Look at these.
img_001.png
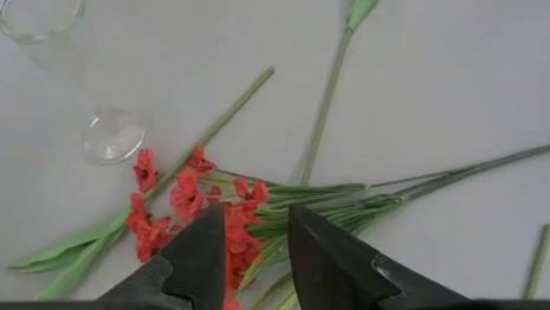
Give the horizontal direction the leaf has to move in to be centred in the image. left
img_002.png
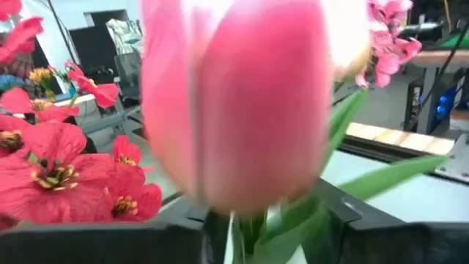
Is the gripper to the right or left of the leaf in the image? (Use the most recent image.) left
